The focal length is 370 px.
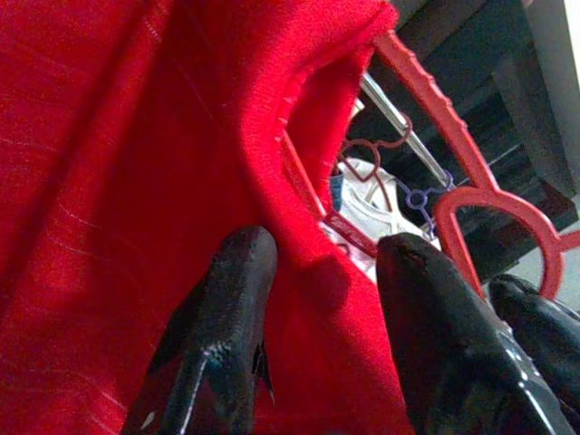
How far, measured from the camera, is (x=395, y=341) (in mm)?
78

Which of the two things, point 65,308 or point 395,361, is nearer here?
point 395,361

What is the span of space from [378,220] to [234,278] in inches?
25.52

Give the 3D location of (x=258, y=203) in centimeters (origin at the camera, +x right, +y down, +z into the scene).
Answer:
(-1.0, -0.4, 10.5)

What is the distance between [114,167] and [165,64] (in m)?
0.039

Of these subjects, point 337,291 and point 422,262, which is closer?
point 422,262

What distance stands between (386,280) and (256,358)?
0.121 feet

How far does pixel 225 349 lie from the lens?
6.0 cm

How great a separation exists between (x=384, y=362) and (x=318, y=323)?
20 millimetres

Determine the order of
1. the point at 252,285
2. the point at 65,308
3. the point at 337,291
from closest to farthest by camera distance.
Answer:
the point at 252,285 < the point at 337,291 < the point at 65,308

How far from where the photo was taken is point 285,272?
10.5cm

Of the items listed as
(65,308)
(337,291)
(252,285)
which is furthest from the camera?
(65,308)

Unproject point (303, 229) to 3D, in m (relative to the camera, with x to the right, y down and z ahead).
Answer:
(0.003, 0.003, 0.106)

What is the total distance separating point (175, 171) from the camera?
126mm

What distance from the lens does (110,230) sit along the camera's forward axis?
0.423 feet

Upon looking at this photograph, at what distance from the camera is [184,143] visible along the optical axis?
12.4 cm

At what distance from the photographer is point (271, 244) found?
9.4 cm

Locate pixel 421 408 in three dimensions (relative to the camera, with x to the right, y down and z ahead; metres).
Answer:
(0.023, 0.034, 0.065)

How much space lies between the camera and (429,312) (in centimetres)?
6.8

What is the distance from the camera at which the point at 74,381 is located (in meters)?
0.128

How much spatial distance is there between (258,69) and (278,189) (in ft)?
0.120

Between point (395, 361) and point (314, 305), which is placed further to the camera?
point (314, 305)
